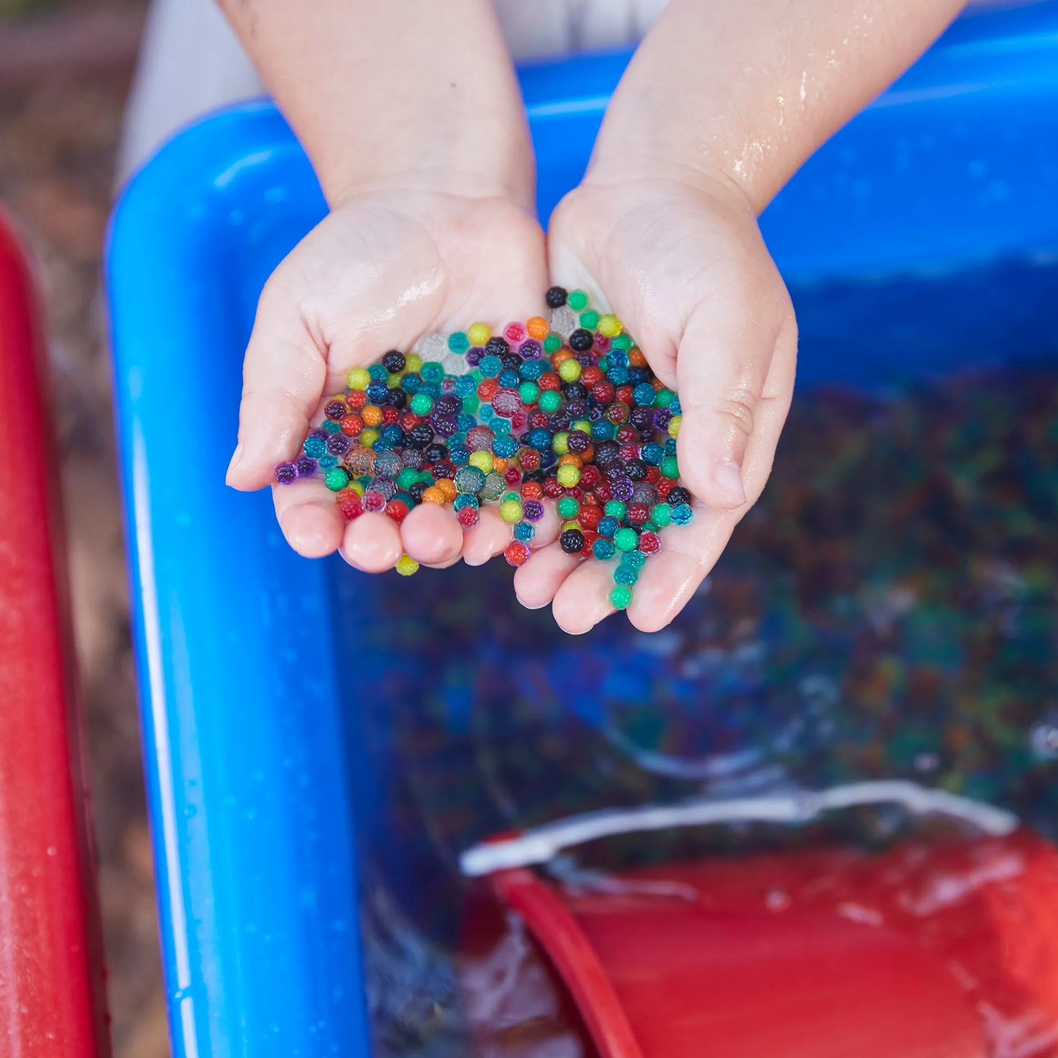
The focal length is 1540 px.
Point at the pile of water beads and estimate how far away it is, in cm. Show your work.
Location: (513, 436)
Edge pixels: (313, 429), (675, 448)
Size in pixels = sqrt((675 - 313)**2 + (448 - 429)**2) = 362 px
Real size ~ 9.3 cm
Distance from the camera = focal length * real size / size in pixels = 1540 * 9.3 / 362 = 39.6 cm
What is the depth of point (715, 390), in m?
0.350
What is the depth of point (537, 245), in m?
0.406
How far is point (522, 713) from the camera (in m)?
0.504
